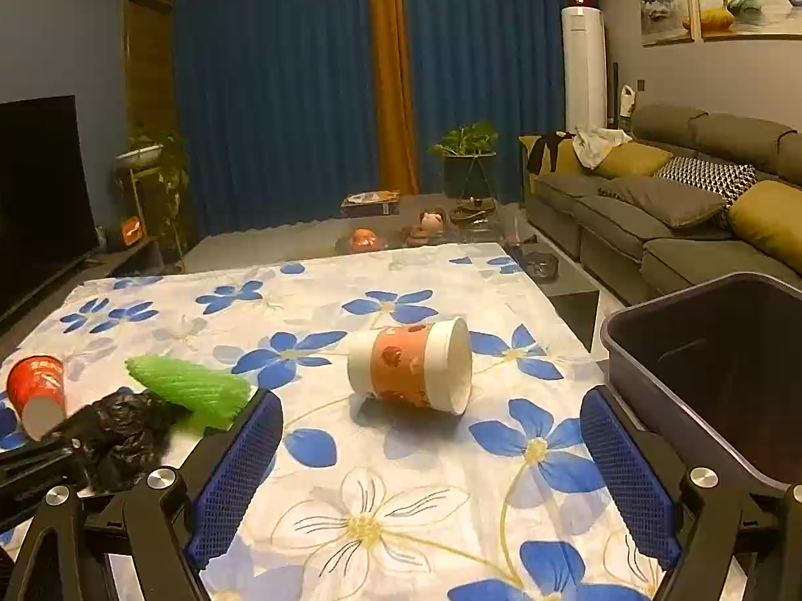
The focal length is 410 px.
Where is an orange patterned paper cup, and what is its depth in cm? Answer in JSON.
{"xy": [415, 363], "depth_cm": 27.4}
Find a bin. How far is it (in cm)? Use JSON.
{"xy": [766, 387], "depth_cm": 31.9}
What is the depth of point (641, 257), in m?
1.435
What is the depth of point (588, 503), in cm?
21.1
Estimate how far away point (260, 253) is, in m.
2.653
